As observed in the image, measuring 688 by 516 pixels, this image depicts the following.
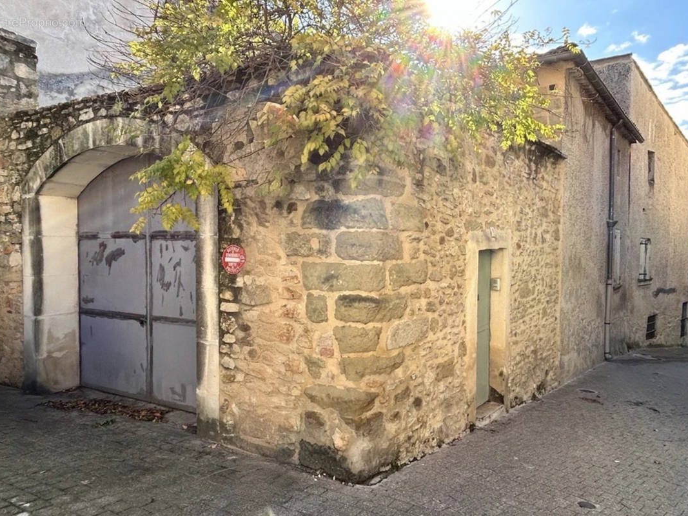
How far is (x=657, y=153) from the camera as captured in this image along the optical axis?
13.3 m

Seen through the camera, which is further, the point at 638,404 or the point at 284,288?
the point at 638,404

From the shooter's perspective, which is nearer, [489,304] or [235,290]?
[235,290]

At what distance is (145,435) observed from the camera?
15.1 feet

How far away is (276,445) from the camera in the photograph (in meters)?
4.04

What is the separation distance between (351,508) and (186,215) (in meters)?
2.32

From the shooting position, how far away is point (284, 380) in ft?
13.1

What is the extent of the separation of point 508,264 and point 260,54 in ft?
11.1

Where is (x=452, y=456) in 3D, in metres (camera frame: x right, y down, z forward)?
(0.90, 1.63, 4.30)

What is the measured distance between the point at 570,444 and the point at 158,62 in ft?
15.8

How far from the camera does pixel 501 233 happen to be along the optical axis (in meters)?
5.53

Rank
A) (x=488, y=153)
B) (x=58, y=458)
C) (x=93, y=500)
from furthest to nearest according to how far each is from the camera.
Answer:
(x=488, y=153) > (x=58, y=458) > (x=93, y=500)

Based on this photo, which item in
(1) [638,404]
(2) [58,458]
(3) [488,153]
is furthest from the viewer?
(1) [638,404]

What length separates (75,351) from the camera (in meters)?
6.15

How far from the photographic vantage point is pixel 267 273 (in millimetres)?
4043

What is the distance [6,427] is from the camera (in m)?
4.76

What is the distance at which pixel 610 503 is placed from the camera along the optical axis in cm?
357

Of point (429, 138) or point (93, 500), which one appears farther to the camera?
point (429, 138)

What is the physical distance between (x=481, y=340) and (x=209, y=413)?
288 centimetres

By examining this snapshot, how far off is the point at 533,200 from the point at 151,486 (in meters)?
5.10

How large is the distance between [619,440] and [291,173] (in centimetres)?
399

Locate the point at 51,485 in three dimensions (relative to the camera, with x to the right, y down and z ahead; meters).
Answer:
(-1.98, 1.54, 3.62)

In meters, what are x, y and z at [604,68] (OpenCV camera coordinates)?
(6.06, -4.40, 12.06)
